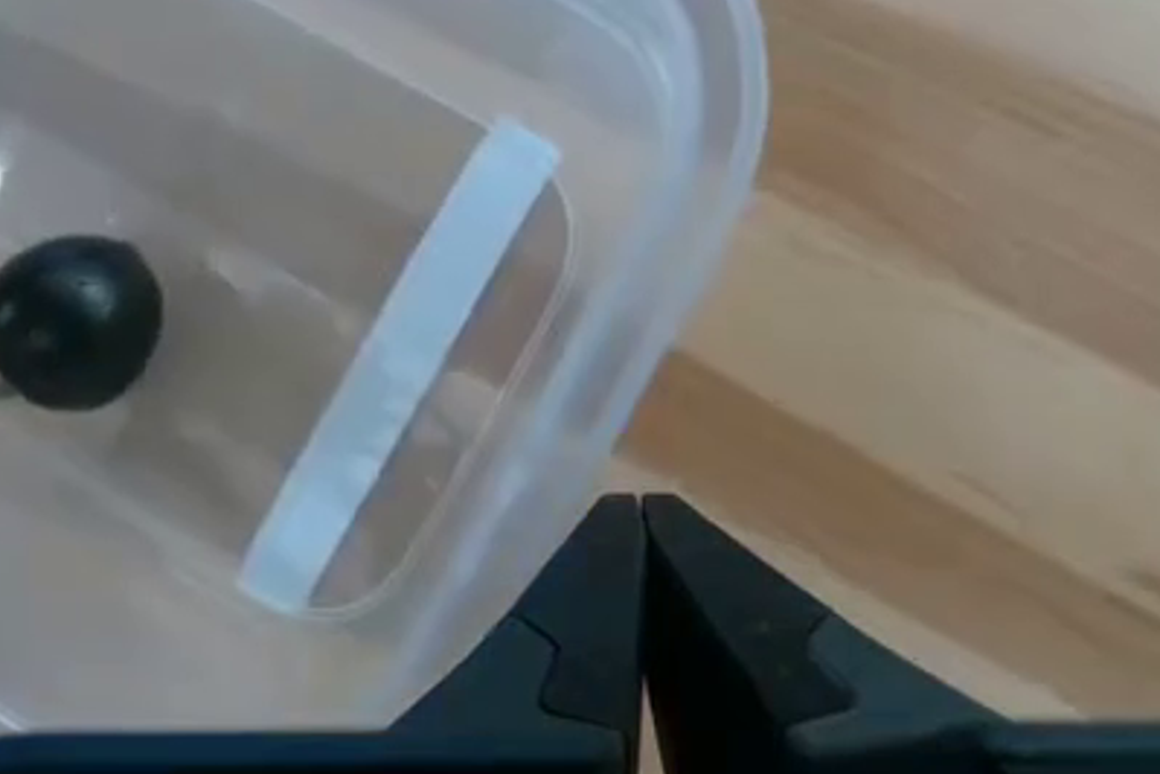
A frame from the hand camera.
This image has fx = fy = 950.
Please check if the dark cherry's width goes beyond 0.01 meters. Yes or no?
yes

